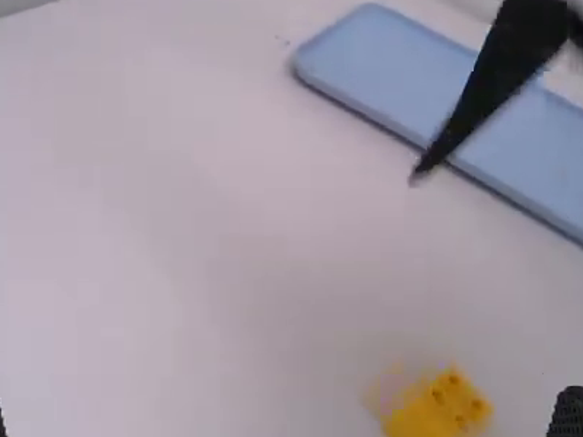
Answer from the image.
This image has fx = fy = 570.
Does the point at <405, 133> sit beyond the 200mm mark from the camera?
yep

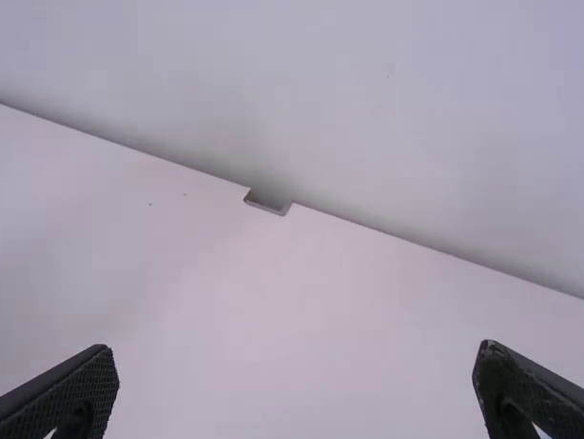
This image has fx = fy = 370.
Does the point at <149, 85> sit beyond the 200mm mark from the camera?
yep

